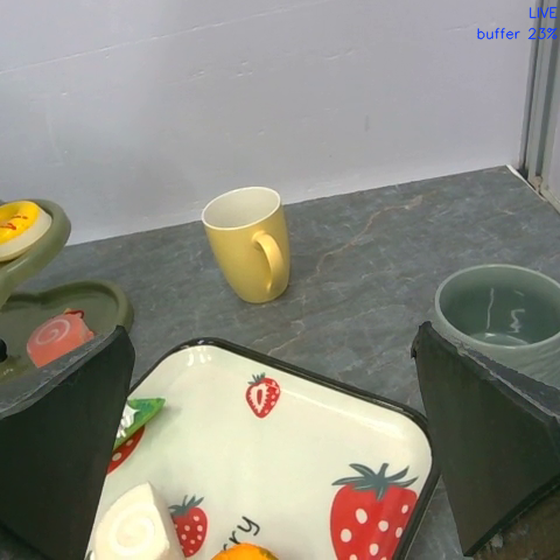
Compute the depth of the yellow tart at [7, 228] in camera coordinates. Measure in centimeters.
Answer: The z-distance from the camera to the yellow tart at [7, 228] is 42.7 centimetres.
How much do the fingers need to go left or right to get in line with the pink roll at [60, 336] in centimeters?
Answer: The left-right offset of the pink roll at [60, 336] with respect to the end effector is 21.0 centimetres to the left.
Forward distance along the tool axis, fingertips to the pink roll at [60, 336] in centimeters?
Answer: Only counting the approach direction, the pink roll at [60, 336] is forward of the fingertip plane by 18.6 centimetres.
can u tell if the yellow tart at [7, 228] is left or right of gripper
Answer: The yellow tart at [7, 228] lies to the gripper's left.
